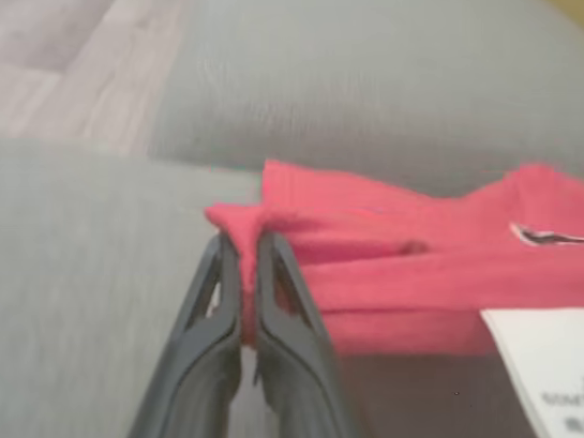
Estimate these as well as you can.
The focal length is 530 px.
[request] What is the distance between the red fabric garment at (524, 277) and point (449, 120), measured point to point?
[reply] 37 centimetres
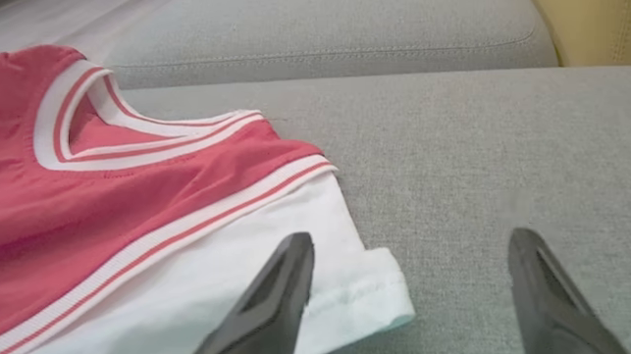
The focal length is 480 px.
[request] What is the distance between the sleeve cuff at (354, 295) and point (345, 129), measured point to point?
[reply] 15 centimetres
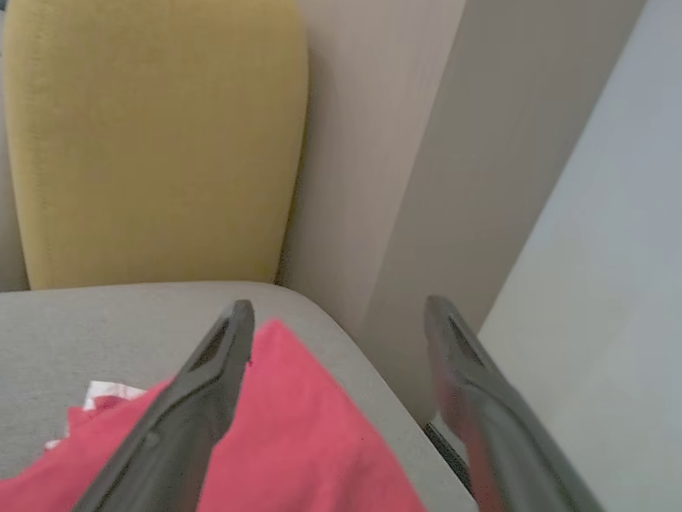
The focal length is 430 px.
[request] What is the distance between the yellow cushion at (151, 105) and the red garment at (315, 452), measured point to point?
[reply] 35 centimetres
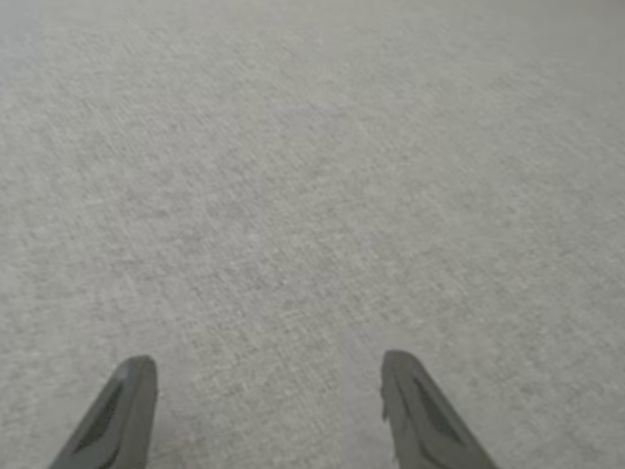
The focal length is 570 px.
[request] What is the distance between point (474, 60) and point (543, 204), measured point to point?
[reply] 12 centimetres
